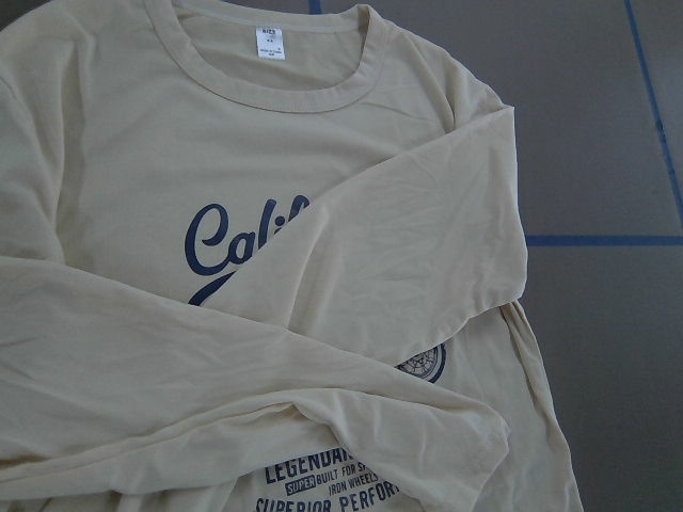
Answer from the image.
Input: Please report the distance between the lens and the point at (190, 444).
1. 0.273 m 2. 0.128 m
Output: 1
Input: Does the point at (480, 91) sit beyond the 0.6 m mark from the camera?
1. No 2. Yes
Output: 1
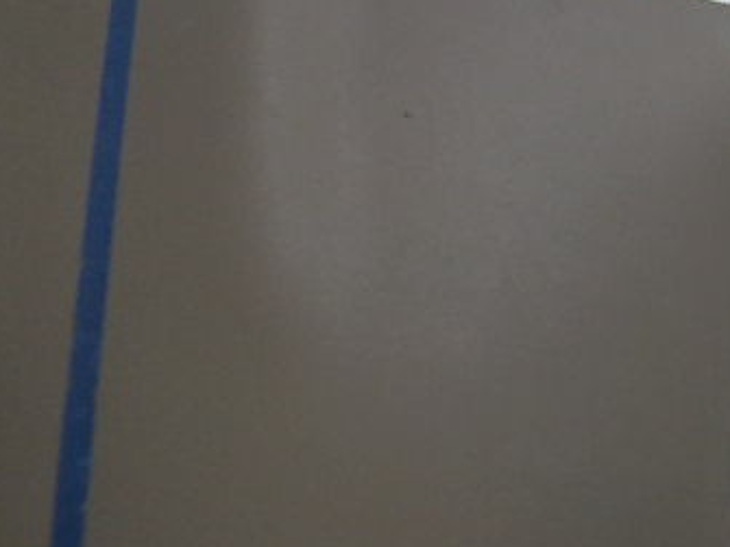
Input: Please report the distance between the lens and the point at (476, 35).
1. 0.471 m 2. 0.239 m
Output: 1
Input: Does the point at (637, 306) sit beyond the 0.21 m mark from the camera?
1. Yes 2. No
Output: 1
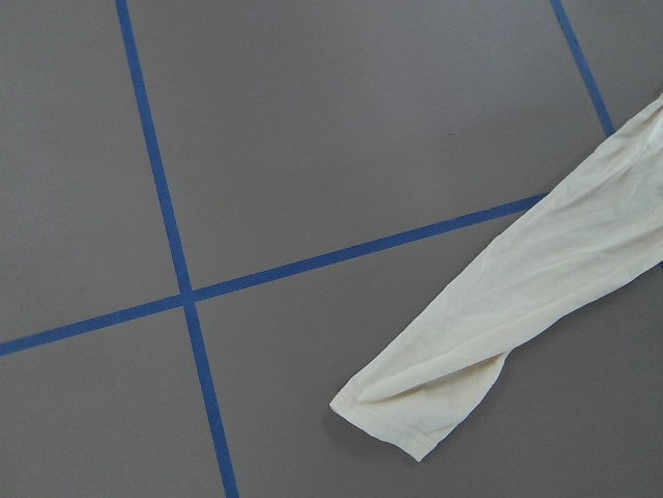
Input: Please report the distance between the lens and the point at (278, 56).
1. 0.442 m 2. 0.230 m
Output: 1
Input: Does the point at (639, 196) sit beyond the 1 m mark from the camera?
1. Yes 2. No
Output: 2
